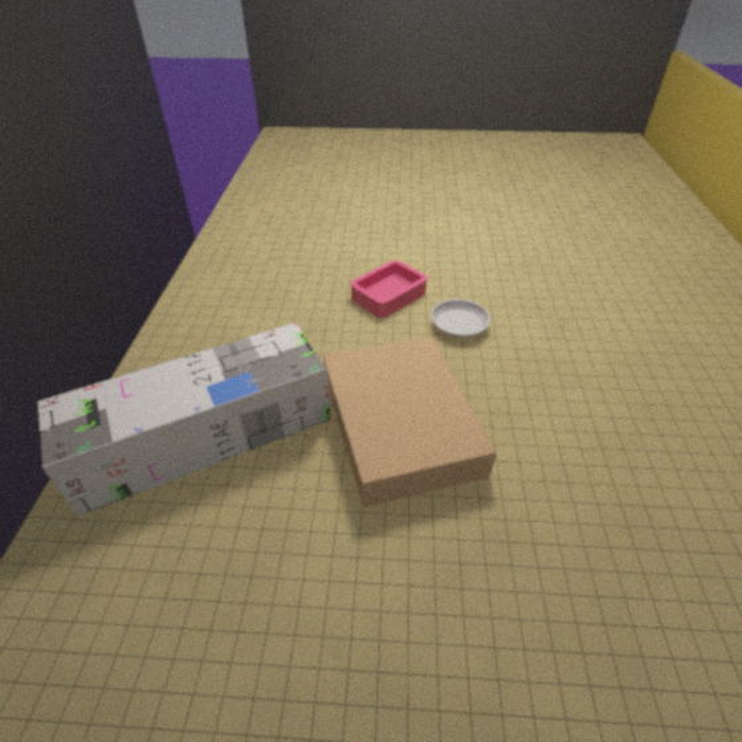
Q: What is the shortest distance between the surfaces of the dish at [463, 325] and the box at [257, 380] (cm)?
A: Roughly 16.0 cm.
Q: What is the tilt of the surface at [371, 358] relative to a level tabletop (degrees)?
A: Roughly 0°.
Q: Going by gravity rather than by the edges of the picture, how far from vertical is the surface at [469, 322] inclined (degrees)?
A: Roughly 90°.
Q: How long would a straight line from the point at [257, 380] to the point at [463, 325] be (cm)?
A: Roughly 26.7 cm.
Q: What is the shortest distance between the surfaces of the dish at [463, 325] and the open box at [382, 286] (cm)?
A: Roughly 3.6 cm.
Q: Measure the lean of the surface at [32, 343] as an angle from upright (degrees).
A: Roughly 0°.
